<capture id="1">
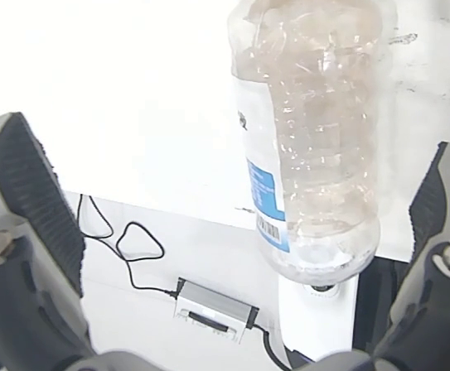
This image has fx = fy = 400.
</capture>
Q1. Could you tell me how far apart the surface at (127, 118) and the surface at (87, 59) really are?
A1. 46 mm

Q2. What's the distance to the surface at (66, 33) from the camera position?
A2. 241 mm

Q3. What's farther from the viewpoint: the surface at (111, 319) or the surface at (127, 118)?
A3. the surface at (111, 319)

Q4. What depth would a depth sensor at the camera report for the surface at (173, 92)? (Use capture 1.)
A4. 243 mm

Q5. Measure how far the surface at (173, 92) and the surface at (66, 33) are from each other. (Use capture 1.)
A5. 79 mm

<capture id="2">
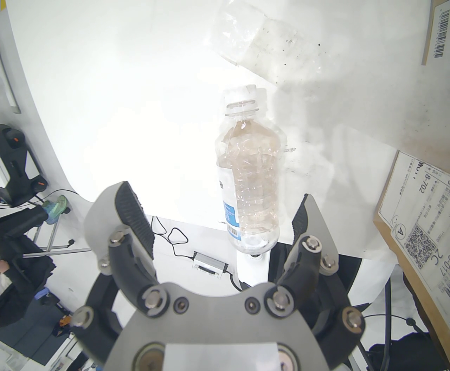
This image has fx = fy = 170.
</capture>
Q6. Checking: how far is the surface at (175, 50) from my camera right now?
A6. 175 mm

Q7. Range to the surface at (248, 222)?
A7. 186 mm

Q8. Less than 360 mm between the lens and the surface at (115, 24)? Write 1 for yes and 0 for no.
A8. 1

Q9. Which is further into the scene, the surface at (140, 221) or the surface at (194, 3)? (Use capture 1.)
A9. the surface at (140, 221)

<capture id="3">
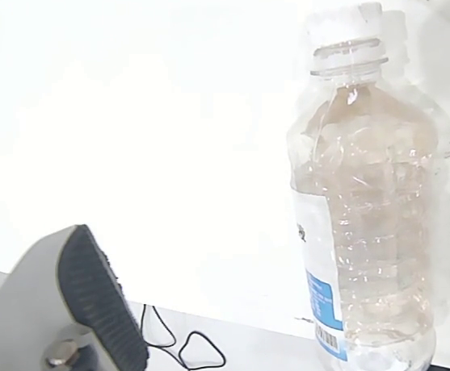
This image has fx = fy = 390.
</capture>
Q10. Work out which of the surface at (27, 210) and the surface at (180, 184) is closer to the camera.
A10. the surface at (180, 184)

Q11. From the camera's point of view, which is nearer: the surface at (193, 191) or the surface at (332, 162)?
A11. the surface at (332, 162)

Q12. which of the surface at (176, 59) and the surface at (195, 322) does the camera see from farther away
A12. the surface at (195, 322)

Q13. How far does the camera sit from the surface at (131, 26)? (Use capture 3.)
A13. 236 mm

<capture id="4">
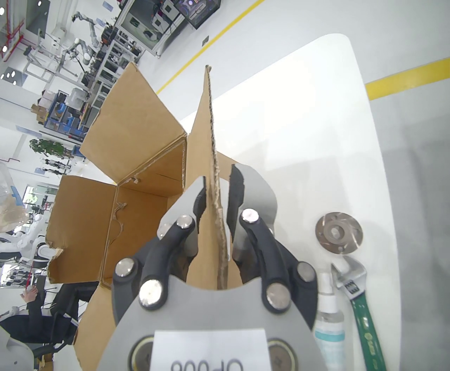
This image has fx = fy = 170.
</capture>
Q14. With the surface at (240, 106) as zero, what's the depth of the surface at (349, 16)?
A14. 442 mm

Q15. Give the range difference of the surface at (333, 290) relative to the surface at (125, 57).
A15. -3927 mm

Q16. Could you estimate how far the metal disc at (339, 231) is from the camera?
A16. 220 mm

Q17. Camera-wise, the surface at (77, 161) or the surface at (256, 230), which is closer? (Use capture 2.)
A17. the surface at (256, 230)

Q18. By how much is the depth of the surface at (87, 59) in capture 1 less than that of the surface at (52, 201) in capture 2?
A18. 1384 mm

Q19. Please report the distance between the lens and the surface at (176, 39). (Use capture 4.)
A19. 2717 mm

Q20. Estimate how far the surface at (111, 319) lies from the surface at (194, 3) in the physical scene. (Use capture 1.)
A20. 1646 mm

